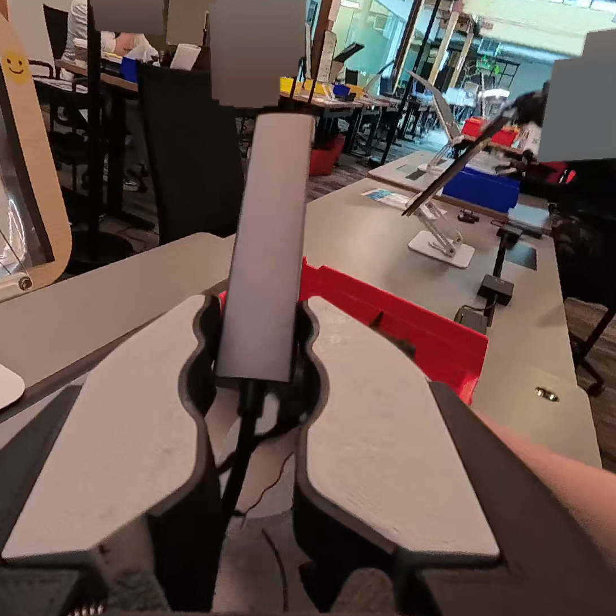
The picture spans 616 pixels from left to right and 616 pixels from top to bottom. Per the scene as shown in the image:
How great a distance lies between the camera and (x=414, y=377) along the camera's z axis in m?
0.098

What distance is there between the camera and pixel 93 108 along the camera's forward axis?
6.033 ft

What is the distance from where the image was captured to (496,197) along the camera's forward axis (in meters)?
1.934

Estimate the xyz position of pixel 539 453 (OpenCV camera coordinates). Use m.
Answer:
(0.194, 0.126, 0.407)

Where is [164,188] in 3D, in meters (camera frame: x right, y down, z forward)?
(-0.325, -0.263, 1.003)

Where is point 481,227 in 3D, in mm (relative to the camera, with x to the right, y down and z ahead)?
(611, -284, 1747)

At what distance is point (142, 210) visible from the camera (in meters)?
2.895

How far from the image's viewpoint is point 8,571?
56 millimetres

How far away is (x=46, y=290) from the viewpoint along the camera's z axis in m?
0.611

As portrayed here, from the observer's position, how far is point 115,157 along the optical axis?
257.7cm

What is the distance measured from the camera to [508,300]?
111.2 cm

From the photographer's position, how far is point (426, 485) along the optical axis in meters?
0.073
